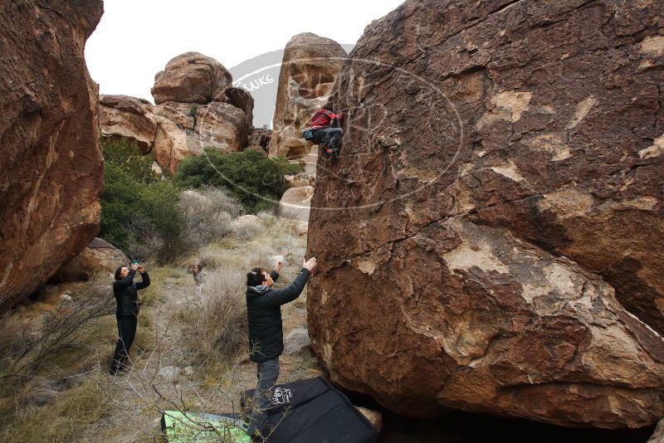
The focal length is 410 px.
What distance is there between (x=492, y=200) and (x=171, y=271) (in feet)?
22.0

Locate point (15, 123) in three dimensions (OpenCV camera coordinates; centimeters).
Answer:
(-229, -71, 295)

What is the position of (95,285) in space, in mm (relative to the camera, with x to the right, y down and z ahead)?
(-3658, 996, 6305)

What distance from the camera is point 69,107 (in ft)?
12.9

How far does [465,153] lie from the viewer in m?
2.71

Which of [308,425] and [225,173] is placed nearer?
[308,425]

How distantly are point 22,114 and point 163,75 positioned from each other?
22582mm

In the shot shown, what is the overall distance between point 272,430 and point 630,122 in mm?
2779

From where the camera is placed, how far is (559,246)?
2.40 meters

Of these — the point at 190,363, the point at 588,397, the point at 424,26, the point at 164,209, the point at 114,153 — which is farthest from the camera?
the point at 114,153

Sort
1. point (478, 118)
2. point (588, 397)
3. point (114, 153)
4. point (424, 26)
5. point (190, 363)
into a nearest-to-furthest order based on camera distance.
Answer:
point (588, 397), point (478, 118), point (424, 26), point (190, 363), point (114, 153)

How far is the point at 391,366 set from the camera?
9.41 ft

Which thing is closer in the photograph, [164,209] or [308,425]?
[308,425]

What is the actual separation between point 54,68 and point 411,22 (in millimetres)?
3019

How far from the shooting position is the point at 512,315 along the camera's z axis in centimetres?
230

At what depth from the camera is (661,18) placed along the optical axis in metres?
2.22

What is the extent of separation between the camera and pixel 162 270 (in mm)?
7715

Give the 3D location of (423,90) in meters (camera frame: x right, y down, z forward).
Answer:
(0.70, -1.00, 3.09)

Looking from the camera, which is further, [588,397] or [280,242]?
[280,242]

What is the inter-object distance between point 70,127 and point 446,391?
4.41 m

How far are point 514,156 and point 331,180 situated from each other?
5.79 feet

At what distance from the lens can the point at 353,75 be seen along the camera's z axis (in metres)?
3.86

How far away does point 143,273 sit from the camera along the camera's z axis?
502 centimetres
